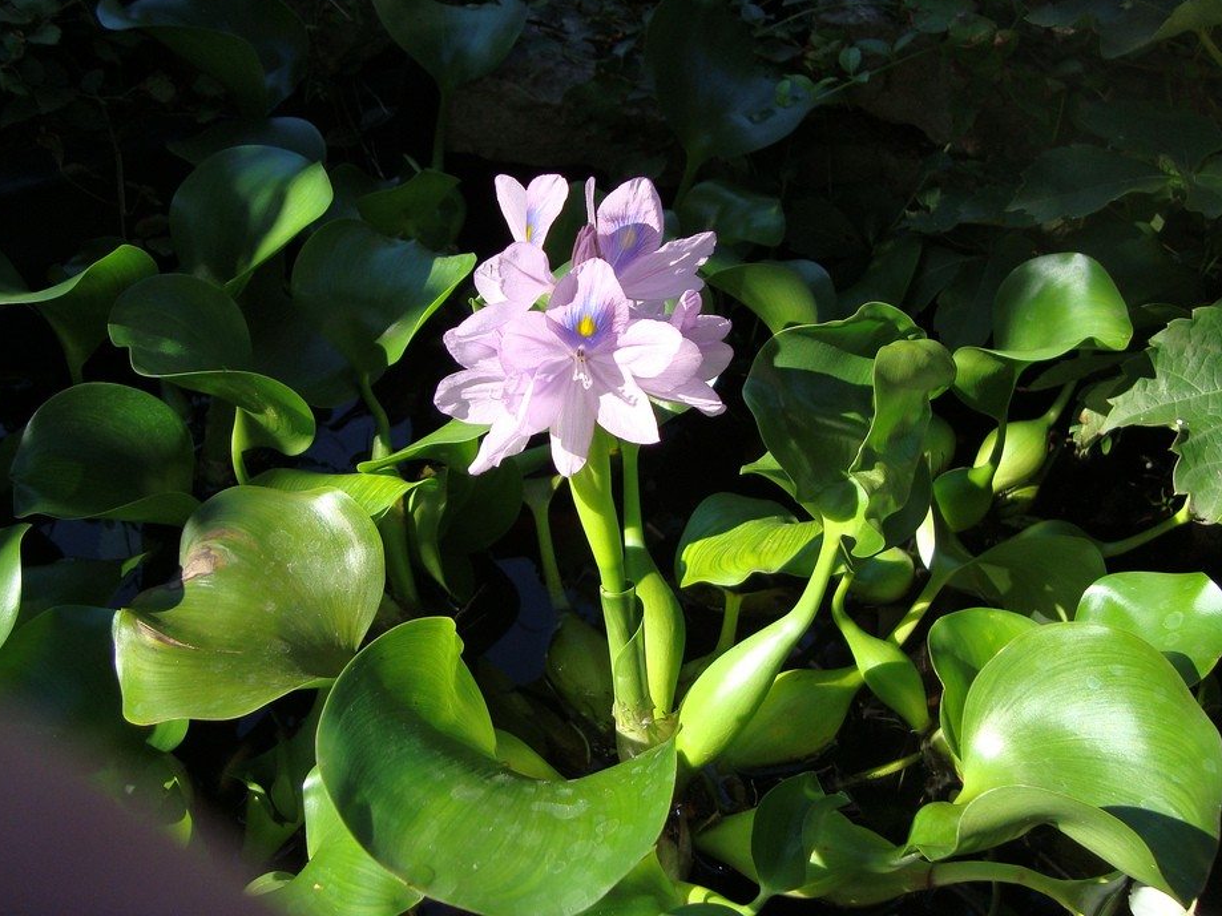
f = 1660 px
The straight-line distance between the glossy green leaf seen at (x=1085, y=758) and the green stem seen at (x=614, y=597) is 174 millimetres.
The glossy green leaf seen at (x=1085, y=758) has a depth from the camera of 558 millimetres.
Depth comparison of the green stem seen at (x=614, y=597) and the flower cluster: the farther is the green stem.
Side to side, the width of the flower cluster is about 107 millimetres.
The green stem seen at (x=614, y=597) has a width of 12 millimetres.
